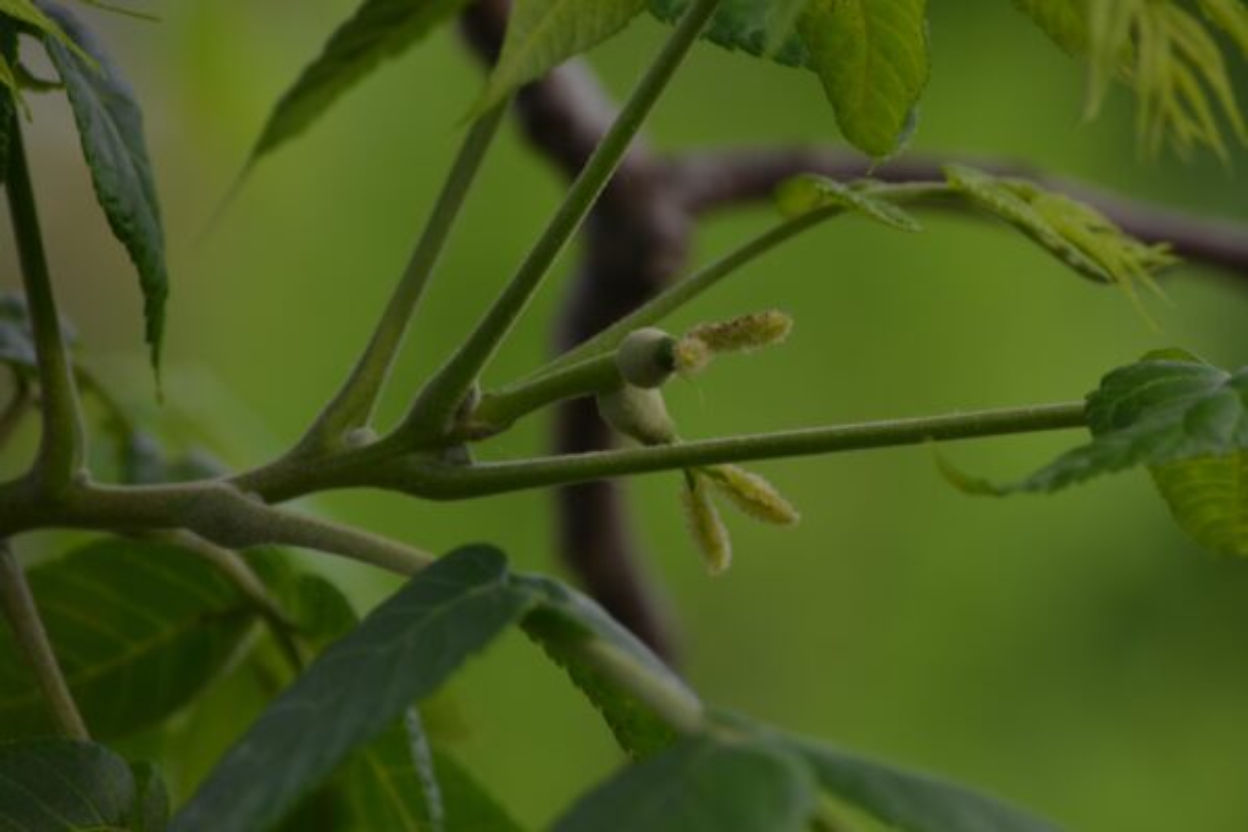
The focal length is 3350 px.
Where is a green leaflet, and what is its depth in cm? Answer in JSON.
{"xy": [1063, 229], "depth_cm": 27.6}
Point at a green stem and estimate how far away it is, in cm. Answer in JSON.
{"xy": [731, 452], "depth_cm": 24.4}
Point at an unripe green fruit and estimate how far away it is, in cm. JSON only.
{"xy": [637, 414], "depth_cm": 25.2}
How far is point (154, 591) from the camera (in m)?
0.312
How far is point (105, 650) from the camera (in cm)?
31.5
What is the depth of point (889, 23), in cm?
25.3
